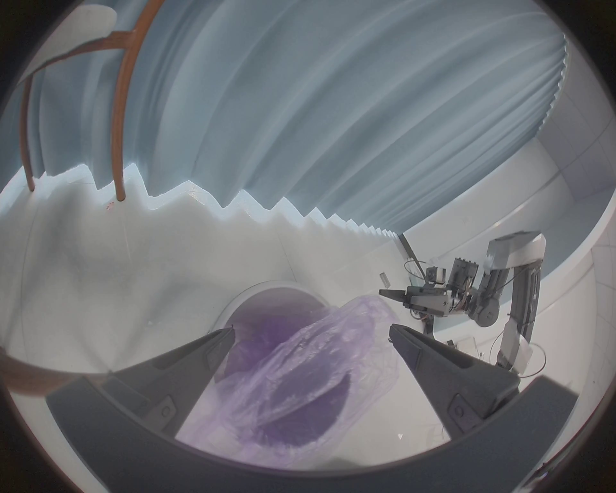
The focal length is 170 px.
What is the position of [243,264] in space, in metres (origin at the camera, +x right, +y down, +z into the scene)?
(-0.190, 0.052, 0.479)

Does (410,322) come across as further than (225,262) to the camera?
Yes

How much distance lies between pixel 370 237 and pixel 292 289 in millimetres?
1208

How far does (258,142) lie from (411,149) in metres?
0.63

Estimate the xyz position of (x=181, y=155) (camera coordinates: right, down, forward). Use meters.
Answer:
(-0.327, -0.238, 0.333)

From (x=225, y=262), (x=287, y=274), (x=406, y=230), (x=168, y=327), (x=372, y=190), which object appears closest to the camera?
(x=168, y=327)

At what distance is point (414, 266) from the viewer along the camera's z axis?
1.82m

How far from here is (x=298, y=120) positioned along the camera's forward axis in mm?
380

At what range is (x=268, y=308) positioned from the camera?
0.25 metres

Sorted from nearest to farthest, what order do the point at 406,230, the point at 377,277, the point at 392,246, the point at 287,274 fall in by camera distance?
the point at 287,274 → the point at 377,277 → the point at 392,246 → the point at 406,230

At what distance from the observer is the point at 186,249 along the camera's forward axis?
0.37 m

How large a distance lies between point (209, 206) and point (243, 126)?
0.28 m

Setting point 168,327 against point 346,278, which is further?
point 346,278

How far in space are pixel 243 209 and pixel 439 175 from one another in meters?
1.26

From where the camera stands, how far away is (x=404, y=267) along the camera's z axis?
1.65 m

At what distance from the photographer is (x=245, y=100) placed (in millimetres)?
264

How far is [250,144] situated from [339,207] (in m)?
0.57

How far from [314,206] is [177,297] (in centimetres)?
56.5

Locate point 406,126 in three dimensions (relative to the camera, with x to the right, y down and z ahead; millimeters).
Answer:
(330, -402, 428)

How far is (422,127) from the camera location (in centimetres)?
49.5

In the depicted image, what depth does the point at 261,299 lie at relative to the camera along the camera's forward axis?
0.735 ft

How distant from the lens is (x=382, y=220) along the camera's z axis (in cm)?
133.5

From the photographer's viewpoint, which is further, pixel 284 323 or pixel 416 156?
pixel 416 156
